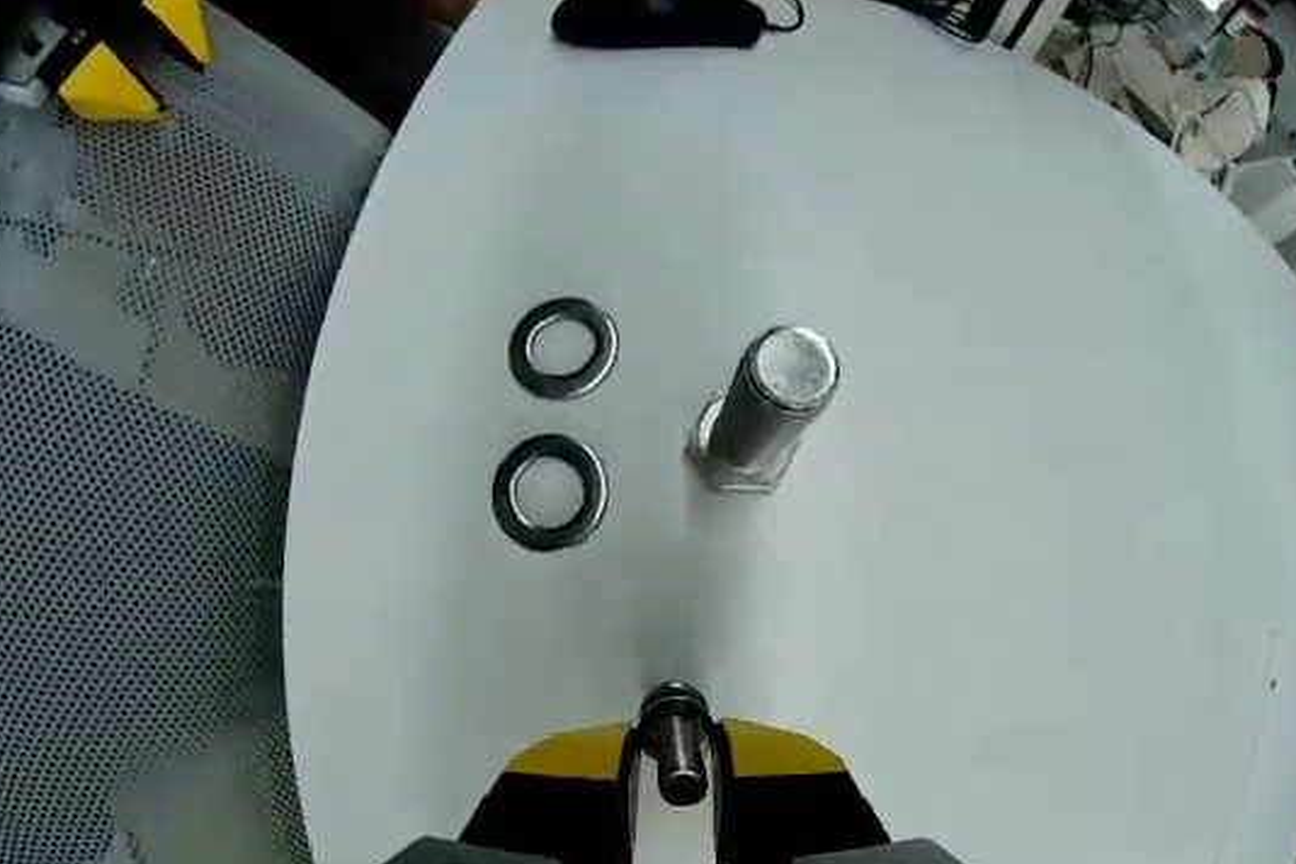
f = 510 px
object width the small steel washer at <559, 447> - 3.5 centimetres
